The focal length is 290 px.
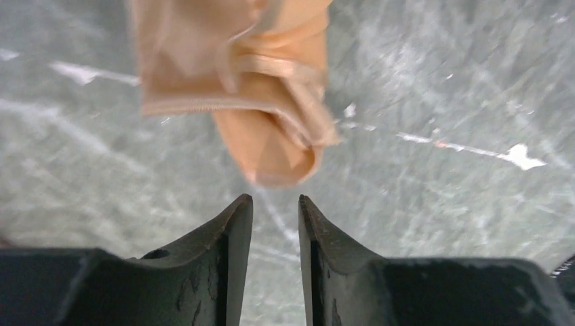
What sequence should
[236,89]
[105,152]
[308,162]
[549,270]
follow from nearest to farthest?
[236,89]
[308,162]
[105,152]
[549,270]

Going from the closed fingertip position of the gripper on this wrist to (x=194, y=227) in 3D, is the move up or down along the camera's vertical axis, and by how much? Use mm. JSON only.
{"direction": "down", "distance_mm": 36}

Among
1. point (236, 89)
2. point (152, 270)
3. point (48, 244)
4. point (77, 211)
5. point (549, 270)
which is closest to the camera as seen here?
point (152, 270)

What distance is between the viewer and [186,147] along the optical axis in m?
0.201

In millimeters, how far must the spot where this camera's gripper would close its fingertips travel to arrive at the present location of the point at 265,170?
16

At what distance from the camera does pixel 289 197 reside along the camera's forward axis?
0.228 meters

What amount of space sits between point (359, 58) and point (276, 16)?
0.059 metres

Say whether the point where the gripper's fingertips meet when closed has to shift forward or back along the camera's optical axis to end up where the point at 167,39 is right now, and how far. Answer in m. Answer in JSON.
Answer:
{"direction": "back", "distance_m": 0.019}

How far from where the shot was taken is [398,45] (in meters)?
0.162

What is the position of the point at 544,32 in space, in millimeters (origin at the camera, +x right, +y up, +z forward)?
(140, 72, 158)

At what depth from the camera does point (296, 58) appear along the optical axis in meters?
0.141

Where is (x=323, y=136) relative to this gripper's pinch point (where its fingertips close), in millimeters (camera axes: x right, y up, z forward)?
(26, 33, 5)

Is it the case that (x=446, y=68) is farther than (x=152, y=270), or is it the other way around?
(x=446, y=68)

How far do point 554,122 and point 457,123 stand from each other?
0.064m

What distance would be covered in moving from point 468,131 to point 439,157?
0.025 m

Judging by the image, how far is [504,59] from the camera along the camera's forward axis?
0.545 feet

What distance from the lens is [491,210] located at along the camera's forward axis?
237 millimetres

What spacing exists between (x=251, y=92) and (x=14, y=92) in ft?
0.509

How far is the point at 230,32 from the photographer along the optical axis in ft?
0.427

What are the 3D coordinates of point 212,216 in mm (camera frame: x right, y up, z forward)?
(-61, -42, 240)

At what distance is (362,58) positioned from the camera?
166 millimetres

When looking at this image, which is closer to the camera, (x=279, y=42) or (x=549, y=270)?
(x=279, y=42)

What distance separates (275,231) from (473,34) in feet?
0.633

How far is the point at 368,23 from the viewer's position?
155mm

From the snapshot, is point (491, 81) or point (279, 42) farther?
point (491, 81)

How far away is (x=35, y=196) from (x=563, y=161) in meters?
0.396

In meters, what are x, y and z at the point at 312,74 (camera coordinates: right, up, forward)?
(0.013, 0.045, 0.147)
